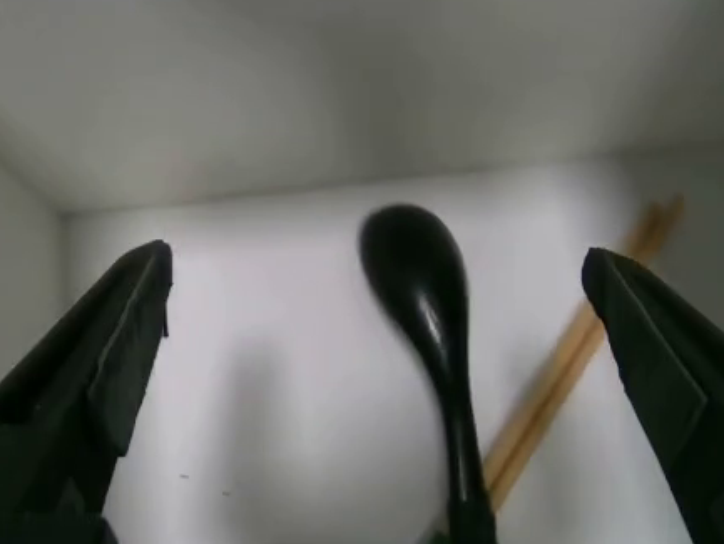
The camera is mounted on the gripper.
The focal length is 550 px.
* **the surface at (254,317) distance from viewpoint:** 8 in.
* **the black spoon at (418,302) distance from viewpoint:** 8 in.
* **the surface at (696,146) or the surface at (458,323) nearer camera:** The surface at (458,323).
* **the surface at (320,298) range from camera:** 8 in.
* **the surface at (380,84) depth:** 6 in.
